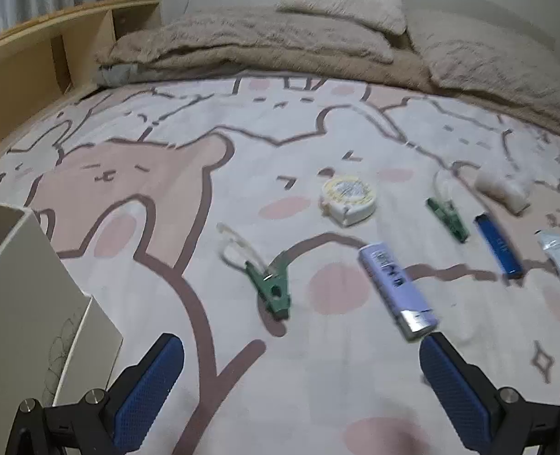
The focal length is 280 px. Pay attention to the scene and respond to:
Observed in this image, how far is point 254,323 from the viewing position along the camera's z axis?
6.80 inches

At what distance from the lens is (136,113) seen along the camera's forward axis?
0.47m

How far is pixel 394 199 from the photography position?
25.7cm

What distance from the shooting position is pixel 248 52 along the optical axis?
23.73 inches

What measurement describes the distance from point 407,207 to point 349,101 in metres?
0.30

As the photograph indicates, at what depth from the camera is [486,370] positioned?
0.13 meters

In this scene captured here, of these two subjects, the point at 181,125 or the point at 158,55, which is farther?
the point at 158,55

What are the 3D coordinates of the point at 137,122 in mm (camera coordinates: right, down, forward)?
(-256, -193, 439)

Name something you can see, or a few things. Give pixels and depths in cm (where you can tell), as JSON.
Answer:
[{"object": "purple lighter", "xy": [394, 288], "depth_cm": 17.4}, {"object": "bear-print blanket", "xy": [303, 399], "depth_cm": 13.4}, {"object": "container", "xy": [22, 283]}]

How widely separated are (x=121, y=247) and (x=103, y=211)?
0.238 feet

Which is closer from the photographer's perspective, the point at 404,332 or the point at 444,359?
the point at 444,359

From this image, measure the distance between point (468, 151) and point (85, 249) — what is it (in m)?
0.52

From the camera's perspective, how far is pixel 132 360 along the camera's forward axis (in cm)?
15.2

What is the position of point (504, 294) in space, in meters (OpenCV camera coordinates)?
(0.182, 0.050, 0.172)

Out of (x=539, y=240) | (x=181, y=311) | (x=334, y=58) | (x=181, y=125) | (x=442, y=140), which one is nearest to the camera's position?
(x=181, y=311)

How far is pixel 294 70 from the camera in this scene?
617 mm

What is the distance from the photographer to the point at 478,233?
0.23 meters

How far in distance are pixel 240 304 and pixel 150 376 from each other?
10.8 centimetres
